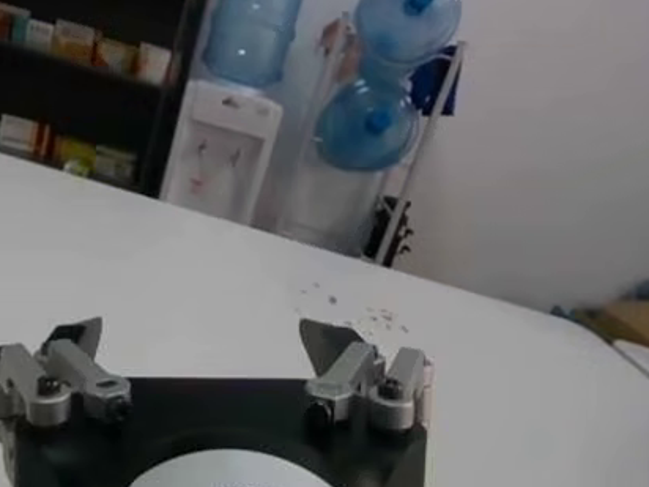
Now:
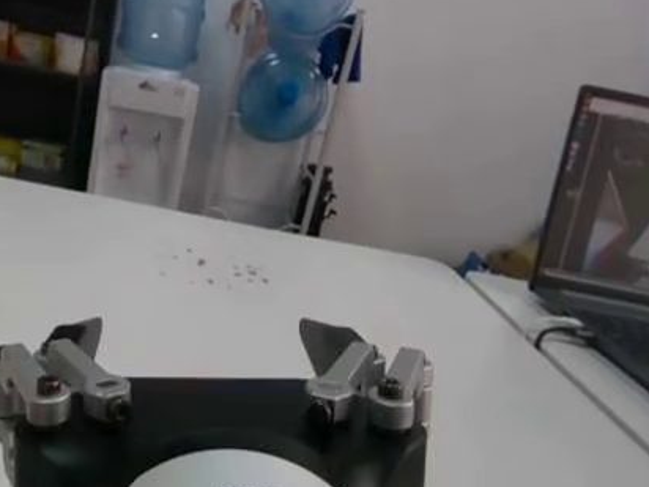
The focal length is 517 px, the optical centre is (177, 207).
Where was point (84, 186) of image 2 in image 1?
[155, 196]
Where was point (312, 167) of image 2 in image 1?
[391, 201]
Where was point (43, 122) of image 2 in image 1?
[117, 129]
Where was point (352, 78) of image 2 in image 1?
[445, 111]
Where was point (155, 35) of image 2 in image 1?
[242, 52]
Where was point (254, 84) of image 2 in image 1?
[339, 109]
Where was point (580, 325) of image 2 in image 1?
out of view
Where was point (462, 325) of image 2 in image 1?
[630, 405]
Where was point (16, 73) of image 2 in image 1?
[98, 79]
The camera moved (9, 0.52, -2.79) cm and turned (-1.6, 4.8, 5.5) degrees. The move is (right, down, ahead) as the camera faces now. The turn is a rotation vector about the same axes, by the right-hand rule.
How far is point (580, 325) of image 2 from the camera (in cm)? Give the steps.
Same point in image 1: out of view, so can't triangulate
Depth by eye ≈ 53.6 cm
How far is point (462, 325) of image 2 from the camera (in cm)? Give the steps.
Same point in image 1: (630, 405)
Lens distortion: small
Corrected for the turn = (630, 405) rotated by (1.6, -4.8, -5.5) degrees = (570, 337)
Disparity in x = 570 - 462 = 108 px
Pixels from centre = 570 - 177 = 393 px
Depth = (focal length · move right - pixels from centre · move ahead) / disparity = (517 · 9 - 393 · (-2.79)) / 108 = (4653 - (-1096.47)) / 108 = 5749.47 / 108 = 53.2 cm
